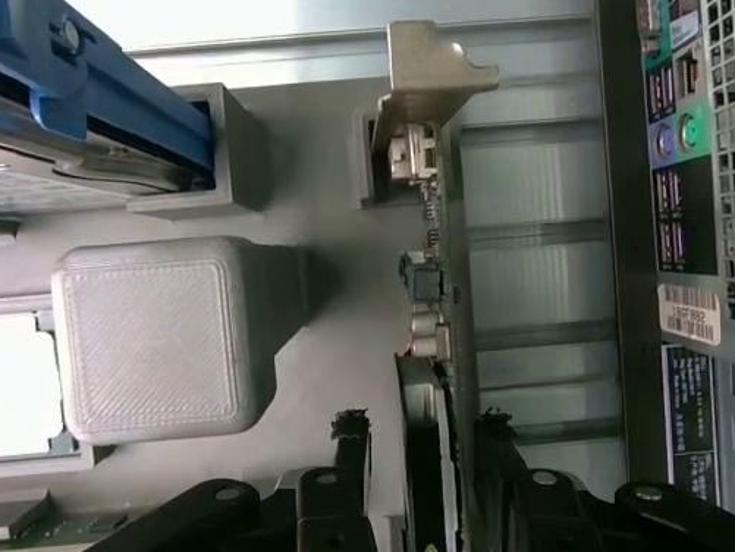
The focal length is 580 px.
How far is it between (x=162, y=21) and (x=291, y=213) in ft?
0.300

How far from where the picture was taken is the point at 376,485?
0.739ft

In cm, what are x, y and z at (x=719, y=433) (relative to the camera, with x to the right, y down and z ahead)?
(13.1, 5.9, 20.9)

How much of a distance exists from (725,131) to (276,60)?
6.23 inches

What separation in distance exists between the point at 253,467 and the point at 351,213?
10.5cm

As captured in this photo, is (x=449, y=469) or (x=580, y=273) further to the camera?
(x=580, y=273)

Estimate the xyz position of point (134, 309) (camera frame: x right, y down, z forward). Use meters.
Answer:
(-0.032, 0.005, 0.081)

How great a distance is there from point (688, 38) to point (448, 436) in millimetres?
142

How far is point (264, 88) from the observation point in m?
0.219

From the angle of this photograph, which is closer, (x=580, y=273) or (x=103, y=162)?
(x=103, y=162)

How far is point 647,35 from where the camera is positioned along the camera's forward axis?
194 millimetres

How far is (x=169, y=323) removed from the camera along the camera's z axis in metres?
0.081

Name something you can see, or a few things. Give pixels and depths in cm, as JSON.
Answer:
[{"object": "gpu", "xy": [433, 347], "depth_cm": 15.3}, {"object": "grey fixture tray", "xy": [319, 201], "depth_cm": 22.1}, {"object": "grey block", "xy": [165, 339], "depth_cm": 8.2}]

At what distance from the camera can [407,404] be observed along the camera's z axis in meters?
0.153

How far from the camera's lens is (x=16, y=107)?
0.090 meters

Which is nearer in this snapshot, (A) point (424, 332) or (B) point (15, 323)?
(A) point (424, 332)

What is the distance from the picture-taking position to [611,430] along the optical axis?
8.93 inches

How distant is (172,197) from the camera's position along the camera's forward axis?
0.180m
